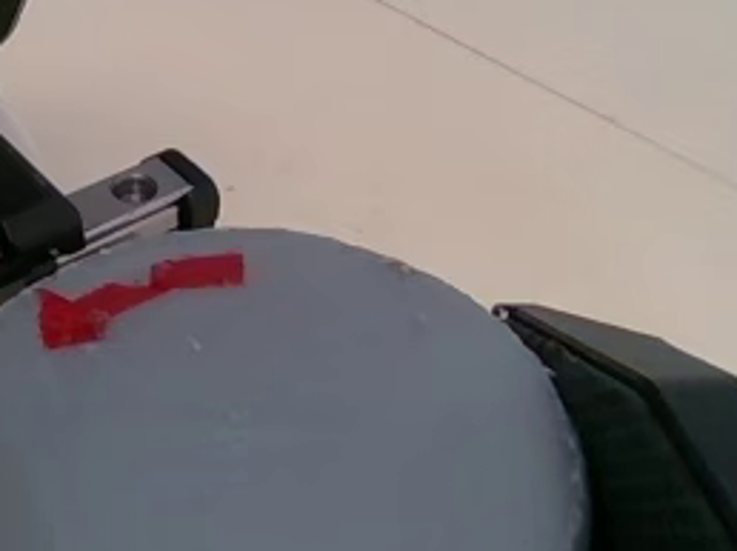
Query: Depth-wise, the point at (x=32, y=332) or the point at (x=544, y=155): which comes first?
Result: the point at (x=32, y=332)
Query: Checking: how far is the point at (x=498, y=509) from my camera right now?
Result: I'd estimate 3.0 inches.
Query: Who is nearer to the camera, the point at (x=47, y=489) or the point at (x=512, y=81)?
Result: Closer: the point at (x=47, y=489)
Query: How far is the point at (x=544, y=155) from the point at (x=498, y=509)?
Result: It comes to 11.3 inches.
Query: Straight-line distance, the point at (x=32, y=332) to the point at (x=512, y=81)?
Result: Roughly 12.6 inches in a straight line.
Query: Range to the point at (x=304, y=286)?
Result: Looks like 3.6 inches.
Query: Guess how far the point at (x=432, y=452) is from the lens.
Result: About 3.1 inches.
